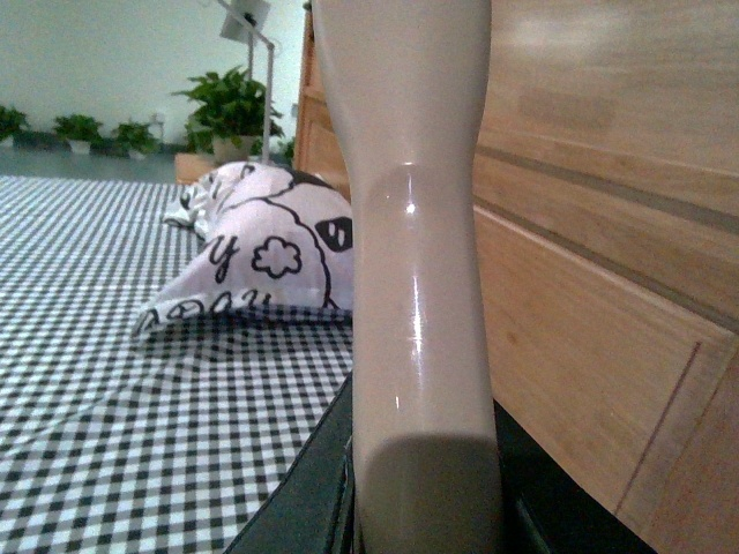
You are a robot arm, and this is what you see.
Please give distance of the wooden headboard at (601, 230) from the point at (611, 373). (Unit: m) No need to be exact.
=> 0.13 m
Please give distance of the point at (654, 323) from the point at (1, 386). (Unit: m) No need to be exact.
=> 0.65 m
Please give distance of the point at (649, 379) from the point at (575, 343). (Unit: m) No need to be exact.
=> 0.08 m
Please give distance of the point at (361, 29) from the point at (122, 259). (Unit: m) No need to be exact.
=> 0.88 m
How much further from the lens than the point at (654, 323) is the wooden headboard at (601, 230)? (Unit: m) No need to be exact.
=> 0.05 m
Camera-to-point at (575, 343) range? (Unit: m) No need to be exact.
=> 0.43 m
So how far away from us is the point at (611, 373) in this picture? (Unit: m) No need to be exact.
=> 0.39 m
